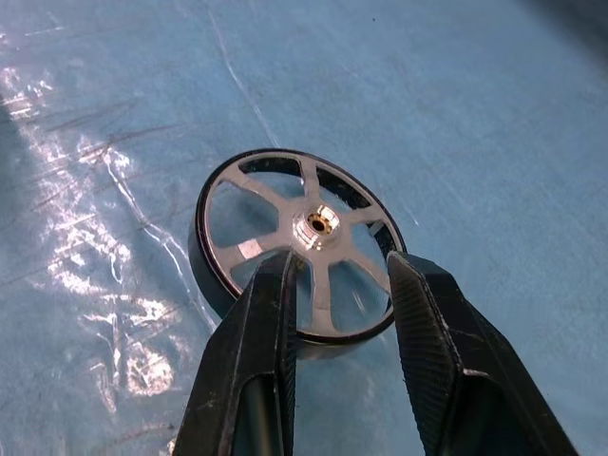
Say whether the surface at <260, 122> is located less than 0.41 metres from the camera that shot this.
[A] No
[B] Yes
B
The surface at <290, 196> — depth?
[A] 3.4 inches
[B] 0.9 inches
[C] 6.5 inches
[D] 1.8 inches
C
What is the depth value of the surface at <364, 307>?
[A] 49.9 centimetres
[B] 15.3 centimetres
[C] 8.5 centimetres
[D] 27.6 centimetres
B
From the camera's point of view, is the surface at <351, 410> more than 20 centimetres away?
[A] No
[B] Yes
A
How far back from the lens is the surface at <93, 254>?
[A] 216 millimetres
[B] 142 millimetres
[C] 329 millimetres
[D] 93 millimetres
B
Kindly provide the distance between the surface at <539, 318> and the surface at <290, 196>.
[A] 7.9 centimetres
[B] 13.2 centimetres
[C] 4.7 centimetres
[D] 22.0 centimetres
B
